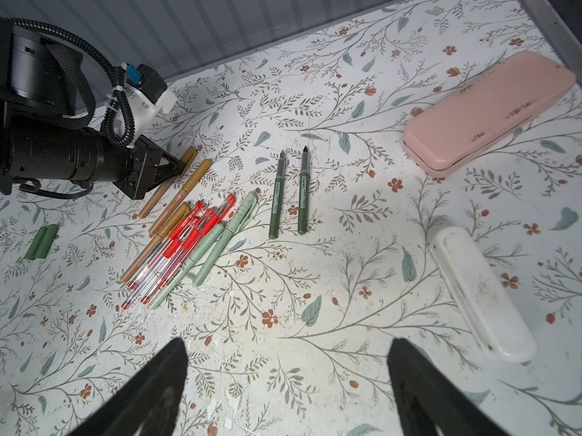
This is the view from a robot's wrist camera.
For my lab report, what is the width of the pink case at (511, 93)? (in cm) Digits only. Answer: 7.3
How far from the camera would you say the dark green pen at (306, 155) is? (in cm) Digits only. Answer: 33.7
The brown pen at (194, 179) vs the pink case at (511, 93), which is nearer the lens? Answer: pink case
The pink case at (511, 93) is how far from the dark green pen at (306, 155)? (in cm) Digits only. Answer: 23.4
